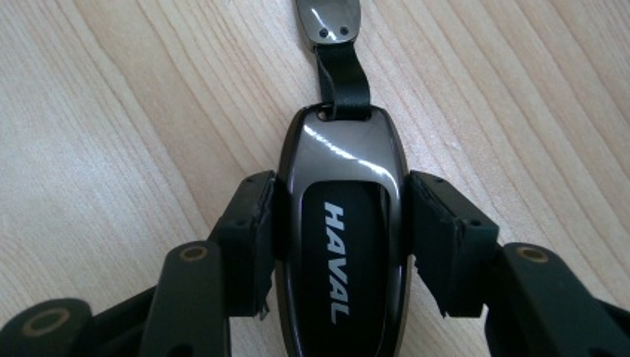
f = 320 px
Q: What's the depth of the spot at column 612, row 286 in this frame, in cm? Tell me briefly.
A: Roughly 11.2 centimeters.
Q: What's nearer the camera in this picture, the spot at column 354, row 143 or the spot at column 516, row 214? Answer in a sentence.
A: The spot at column 354, row 143 is nearer.
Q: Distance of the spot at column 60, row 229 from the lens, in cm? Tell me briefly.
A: Somewhere near 10.9 centimeters.
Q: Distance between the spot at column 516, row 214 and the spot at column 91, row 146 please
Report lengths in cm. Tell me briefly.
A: Estimated: 14.9 centimeters.
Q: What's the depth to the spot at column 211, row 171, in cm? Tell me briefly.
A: 11.1 centimeters.
